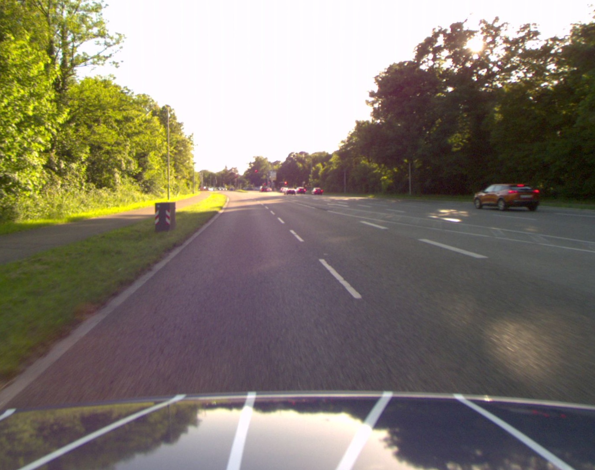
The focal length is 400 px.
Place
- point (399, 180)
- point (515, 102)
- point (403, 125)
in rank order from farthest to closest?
point (399, 180) → point (403, 125) → point (515, 102)

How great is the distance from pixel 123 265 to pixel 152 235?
4.51 metres

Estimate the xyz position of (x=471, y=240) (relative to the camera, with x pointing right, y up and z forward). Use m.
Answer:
(4.97, -0.08, 12.50)

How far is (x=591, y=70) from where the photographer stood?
81.0ft

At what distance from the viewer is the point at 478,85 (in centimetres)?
3840

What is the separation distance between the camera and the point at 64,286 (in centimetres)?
690

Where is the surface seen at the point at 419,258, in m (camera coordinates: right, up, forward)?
(2.64, -0.48, 9.51)

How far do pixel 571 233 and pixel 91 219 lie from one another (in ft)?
62.7

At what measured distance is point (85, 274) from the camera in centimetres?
768

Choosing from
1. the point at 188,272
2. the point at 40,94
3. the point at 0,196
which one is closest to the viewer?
the point at 188,272

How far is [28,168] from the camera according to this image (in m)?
16.5

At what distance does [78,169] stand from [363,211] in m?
18.0

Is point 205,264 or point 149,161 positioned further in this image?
point 149,161

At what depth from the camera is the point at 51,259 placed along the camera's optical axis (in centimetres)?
896

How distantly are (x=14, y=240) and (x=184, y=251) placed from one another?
5693 millimetres

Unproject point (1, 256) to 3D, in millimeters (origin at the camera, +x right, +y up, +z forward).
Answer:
(-7337, -543, 9231)

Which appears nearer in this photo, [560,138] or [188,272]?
[188,272]

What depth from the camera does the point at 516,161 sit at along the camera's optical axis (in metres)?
36.0

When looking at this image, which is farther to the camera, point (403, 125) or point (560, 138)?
point (403, 125)

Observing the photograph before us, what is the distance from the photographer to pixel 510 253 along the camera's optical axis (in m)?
10.2

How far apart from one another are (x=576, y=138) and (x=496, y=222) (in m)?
17.2

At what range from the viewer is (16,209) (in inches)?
564

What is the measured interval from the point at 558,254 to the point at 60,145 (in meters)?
22.4
